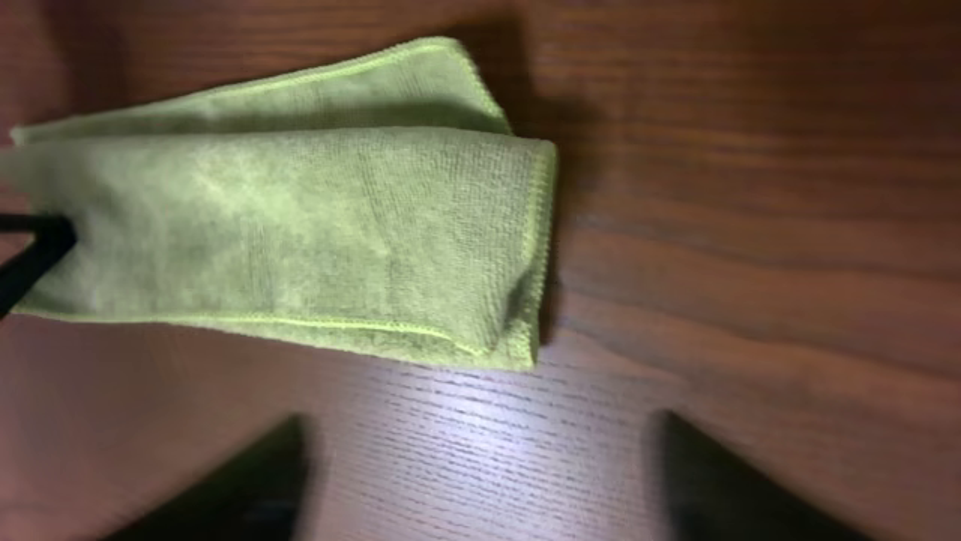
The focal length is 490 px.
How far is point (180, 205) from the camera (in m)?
0.23
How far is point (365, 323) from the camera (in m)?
0.20
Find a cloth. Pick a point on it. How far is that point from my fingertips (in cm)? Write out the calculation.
Where the fingertips would meet: at (474, 447), depth ≈ 9.5 cm
Cloth: at (305, 208), depth ≈ 20.1 cm
Forward = object depth - fingertip depth = 20.1 - 9.5 = 10.6 cm
Right of the fingertips ≈ -7.0 cm
Down from the fingertips ≈ -6.0 cm
Distance = sqrt(forward^2 + right^2 + down^2) = sqrt(10.6^2 + (-7.0)^2 + (-6.0)^2) = 14.0 cm
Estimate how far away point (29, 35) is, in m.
0.27
